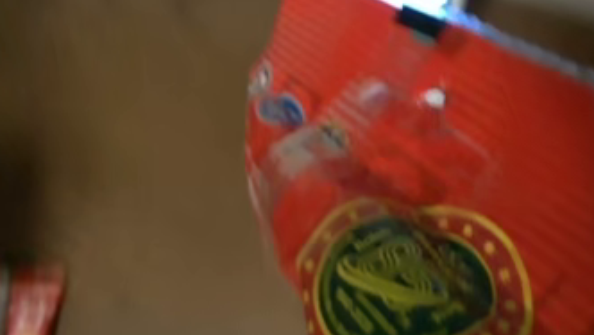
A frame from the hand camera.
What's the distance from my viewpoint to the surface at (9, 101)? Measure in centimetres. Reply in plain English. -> Seen from the camera, the surface at (9, 101) lies at a depth of 52.5 cm.
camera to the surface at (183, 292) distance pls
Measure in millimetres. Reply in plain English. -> The estimated depth of the surface at (183, 292) from the camera is 446 mm.
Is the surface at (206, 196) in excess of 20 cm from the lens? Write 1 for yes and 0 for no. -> 1
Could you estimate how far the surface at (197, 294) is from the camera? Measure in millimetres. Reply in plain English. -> In camera coordinates, the surface at (197, 294) has a depth of 444 mm.
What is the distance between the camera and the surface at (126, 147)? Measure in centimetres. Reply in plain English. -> From where the picture was taken, the surface at (126, 147) is about 49.2 cm away.
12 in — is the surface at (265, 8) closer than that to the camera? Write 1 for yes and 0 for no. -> 0
